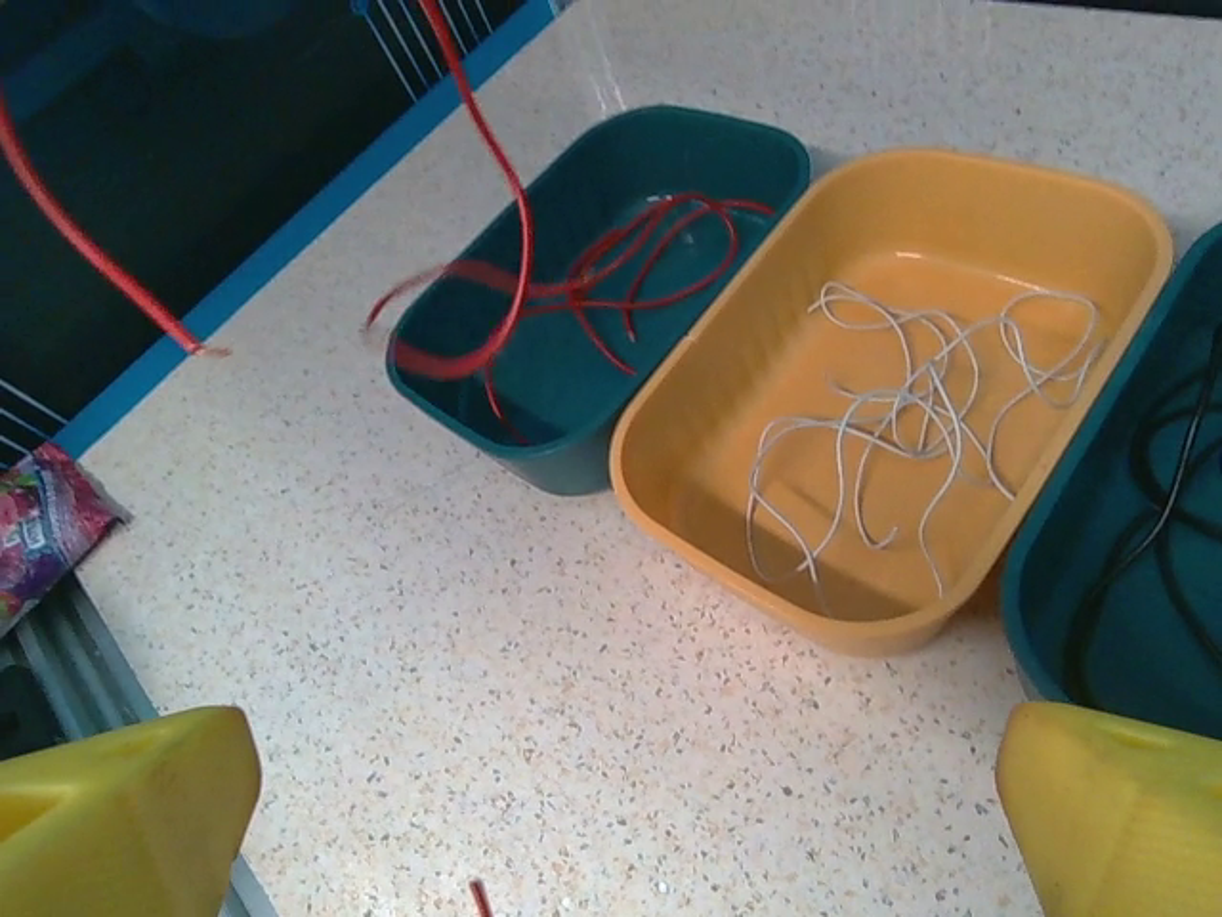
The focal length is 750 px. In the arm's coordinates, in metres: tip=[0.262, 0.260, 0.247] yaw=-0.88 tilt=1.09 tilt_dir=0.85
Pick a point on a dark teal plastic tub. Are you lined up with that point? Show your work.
Dark teal plastic tub: pixel (562, 396)
Where the gripper would land if it went straight down: (809, 899)
Error right in the picture ≈ -0.106 m
Error up in the picture ≈ 0.261 m
Picture right, in the arm's axes = (cos(yaw), sin(yaw)) = (cos(-0.88), sin(-0.88)) = (0.637, -0.771)
Picture up, in the arm's axes = (-sin(yaw), cos(yaw)) = (0.771, 0.637)
Move = error right × picture right + error up × picture up = -0.106 × (0.637, -0.771) + 0.261 × (0.771, 0.637) = (0.134, 0.248) m
Target = tip + move = (0.262, 0.260) + (0.134, 0.248) = (0.396, 0.508) m
Length of the move = √(0.134² + 0.248²) = 0.282 m
Lined up (within 0.02 m)? 0.282 ≥ 0.02, so no
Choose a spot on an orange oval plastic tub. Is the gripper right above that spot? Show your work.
Orange oval plastic tub: pixel (948, 230)
Where the gripper would land if it went straight down: (809, 899)
Error right in the picture ≈ 0.118 m
Error up in the picture ≈ 0.297 m
Picture right, in the arm's axes = (cos(yaw), sin(yaw)) = (cos(-0.88), sin(-0.88)) = (0.637, -0.771)
Picture up, in the arm's axes = (-sin(yaw), cos(yaw)) = (0.771, 0.637)
Move = error right × picture right + error up × picture up = 0.118 × (0.637, -0.771) + 0.297 × (0.771, 0.637) = (0.304, 0.098) m
Target = tip + move = (0.262, 0.260) + (0.304, 0.098) = (0.566, 0.358) m
Length of the move = √(0.304² + 0.098²) = 0.319 m
Lined up (within 0.02 m)? 0.319 ≥ 0.02, so no
